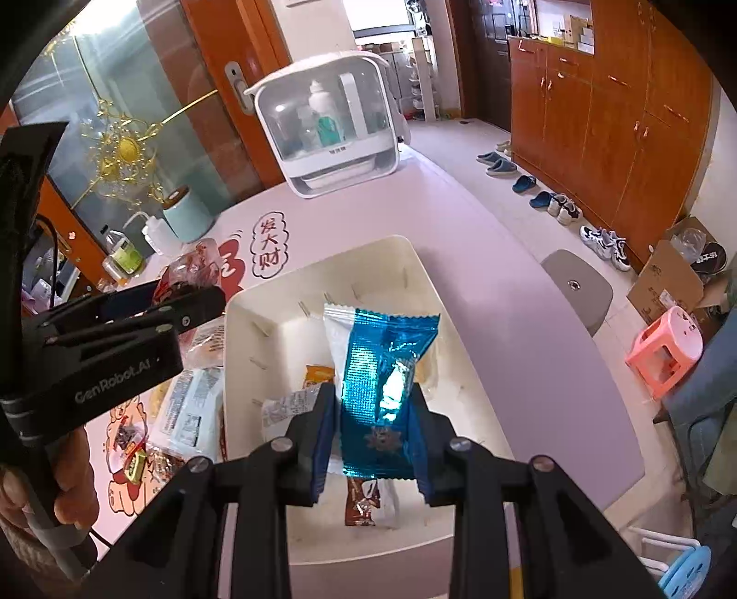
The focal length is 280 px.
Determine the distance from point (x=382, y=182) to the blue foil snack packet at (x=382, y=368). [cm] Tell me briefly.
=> That's roughly 55.5 centimeters.
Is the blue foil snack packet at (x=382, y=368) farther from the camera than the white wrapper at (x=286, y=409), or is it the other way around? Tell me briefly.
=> Looks like the white wrapper.
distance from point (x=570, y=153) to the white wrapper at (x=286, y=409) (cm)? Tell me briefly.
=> I get 194.3 centimeters.
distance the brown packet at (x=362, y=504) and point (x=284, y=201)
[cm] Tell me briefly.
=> It comes to 63.1 centimeters.
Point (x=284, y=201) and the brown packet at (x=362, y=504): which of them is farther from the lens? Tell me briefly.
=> Point (x=284, y=201), I'd say.
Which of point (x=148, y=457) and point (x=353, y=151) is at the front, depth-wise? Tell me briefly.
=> It's point (x=148, y=457).
